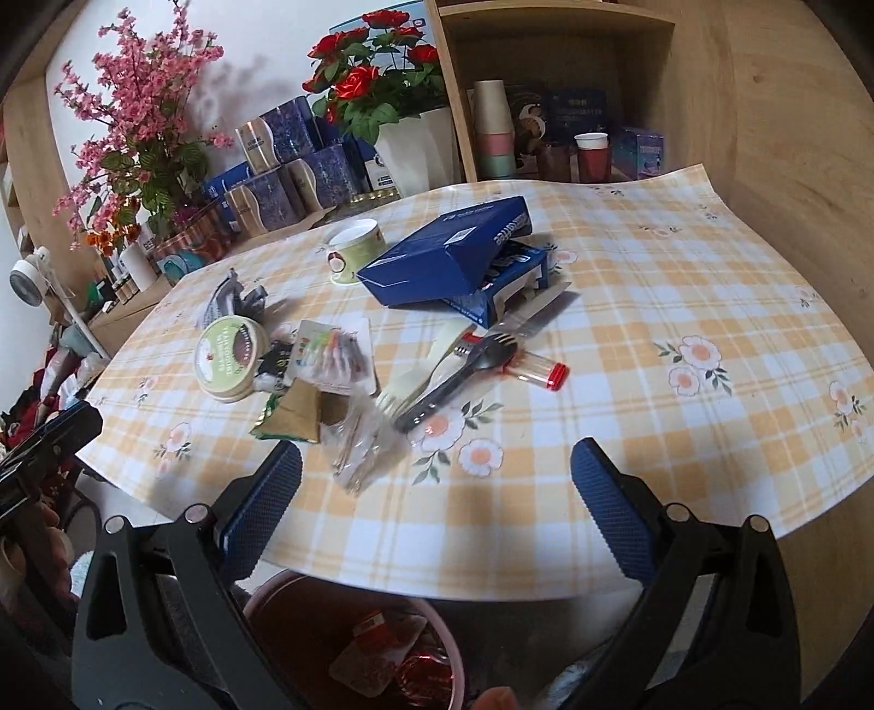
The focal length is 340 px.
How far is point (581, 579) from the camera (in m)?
0.126
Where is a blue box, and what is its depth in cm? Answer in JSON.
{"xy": [453, 256], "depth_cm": 23.4}
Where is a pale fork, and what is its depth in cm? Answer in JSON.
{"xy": [423, 371], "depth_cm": 25.5}
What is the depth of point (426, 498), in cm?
18.1
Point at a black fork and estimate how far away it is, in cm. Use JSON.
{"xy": [464, 377], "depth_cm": 23.1}
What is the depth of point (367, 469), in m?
0.197
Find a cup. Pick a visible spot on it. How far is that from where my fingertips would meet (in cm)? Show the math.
Where the fingertips would meet: pixel (440, 443), depth ≈ 12.9 cm
Cup: pixel (355, 251), depth ≈ 36.3 cm
Ahead = object depth − fingertip depth = 36.3 − 12.9 = 23.4 cm
Right of the fingertips ≈ -9.4 cm
Down from the fingertips ≈ -14.8 cm
Distance = √(ahead² + right² + down²) = √(23.4² + (-9.4)² + (-14.8)²) = 29.2 cm
